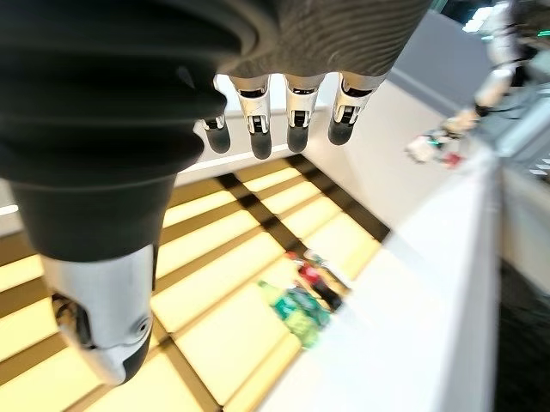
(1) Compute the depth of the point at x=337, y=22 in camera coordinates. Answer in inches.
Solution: 2.5
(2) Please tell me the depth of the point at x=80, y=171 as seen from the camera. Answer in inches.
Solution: 1.9
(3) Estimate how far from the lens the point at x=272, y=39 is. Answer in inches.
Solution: 2.6
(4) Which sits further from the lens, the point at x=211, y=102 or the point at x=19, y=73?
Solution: point at x=211, y=102
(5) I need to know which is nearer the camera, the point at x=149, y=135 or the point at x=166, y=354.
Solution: point at x=149, y=135
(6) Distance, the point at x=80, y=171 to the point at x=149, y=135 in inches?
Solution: 0.6
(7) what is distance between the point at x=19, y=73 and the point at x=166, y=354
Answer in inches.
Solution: 30.1
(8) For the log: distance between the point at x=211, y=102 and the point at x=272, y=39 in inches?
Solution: 0.9
